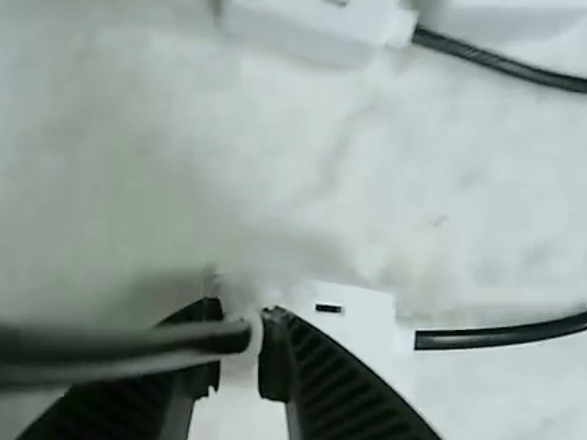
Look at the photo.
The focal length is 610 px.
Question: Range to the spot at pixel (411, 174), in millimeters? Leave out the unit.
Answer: 187

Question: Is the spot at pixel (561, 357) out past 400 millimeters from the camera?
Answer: no

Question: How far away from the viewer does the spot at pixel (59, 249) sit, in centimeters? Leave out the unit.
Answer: 16.8

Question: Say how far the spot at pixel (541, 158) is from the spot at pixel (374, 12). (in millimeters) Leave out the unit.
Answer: 69

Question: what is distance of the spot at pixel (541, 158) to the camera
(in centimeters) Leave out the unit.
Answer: 19.4

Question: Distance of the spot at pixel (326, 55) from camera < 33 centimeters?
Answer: yes

